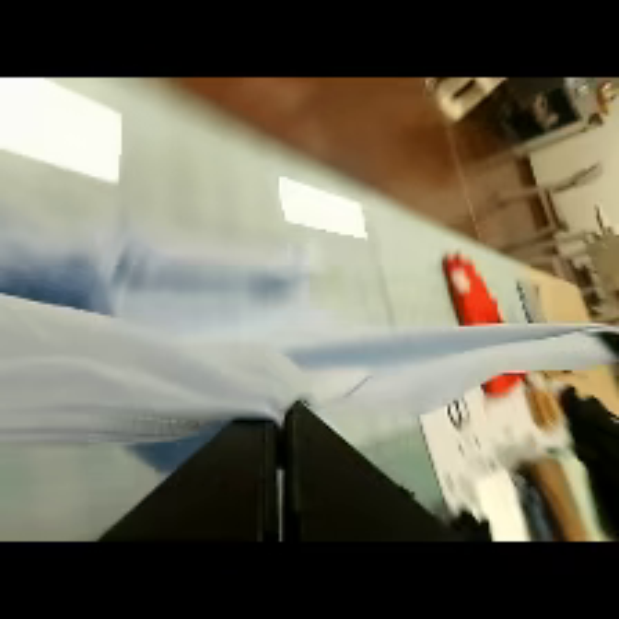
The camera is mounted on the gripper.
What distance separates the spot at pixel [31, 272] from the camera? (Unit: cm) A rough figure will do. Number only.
52
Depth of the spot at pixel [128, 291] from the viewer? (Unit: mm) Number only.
601
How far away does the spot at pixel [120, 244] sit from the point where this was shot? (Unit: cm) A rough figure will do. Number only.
62
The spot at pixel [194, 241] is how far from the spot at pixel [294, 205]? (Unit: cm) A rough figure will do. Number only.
26
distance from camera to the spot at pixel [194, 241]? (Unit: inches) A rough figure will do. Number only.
28
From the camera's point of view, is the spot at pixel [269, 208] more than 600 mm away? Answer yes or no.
yes
